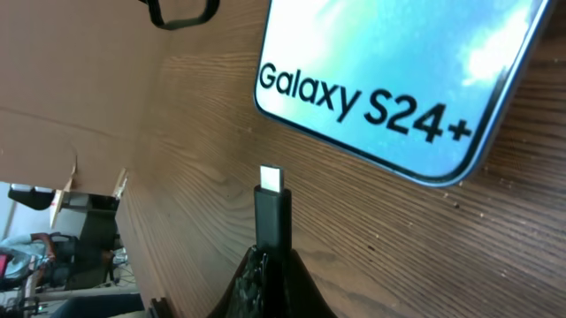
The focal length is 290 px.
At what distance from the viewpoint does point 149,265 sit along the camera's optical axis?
489 millimetres

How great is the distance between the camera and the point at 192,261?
380 millimetres

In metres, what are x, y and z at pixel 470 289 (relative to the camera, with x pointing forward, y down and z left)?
(0.150, 0.069, -0.100)

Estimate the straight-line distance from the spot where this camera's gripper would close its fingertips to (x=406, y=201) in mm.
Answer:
122

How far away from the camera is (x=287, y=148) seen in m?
0.283

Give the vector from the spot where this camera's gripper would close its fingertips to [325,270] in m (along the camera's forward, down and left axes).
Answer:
(0.125, 0.052, -0.034)

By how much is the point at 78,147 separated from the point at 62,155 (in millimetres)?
35

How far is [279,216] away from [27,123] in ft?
2.410

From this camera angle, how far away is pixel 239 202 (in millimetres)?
327

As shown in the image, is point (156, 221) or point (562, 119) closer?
point (562, 119)

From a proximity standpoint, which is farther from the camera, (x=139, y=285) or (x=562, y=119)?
(x=139, y=285)

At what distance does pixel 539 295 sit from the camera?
13.0 cm

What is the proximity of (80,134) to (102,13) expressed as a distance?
272mm

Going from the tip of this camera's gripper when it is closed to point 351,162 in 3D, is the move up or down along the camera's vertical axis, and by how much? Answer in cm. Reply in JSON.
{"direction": "up", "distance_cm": 3.1}

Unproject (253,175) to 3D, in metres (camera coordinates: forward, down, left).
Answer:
(0.318, 0.019, 0.030)

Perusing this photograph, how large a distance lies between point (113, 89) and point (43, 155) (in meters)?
0.206

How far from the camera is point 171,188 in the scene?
0.488 metres

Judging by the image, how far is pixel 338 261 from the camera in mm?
213

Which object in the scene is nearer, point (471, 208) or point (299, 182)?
point (471, 208)

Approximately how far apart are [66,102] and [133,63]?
6.64 inches

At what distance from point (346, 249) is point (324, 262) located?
0.024 metres

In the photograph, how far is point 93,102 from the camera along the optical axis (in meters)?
0.649

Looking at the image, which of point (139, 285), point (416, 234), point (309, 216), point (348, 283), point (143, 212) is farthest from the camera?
point (143, 212)

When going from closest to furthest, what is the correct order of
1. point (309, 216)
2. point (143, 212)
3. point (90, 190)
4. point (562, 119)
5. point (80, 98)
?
point (562, 119) < point (309, 216) < point (143, 212) < point (80, 98) < point (90, 190)

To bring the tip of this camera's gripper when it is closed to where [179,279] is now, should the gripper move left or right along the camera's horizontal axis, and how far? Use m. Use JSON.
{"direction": "left", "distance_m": 0.139}

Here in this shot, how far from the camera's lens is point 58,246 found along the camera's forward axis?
2.841 metres

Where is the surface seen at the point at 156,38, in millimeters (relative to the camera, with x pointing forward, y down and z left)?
(695, -292, 303)
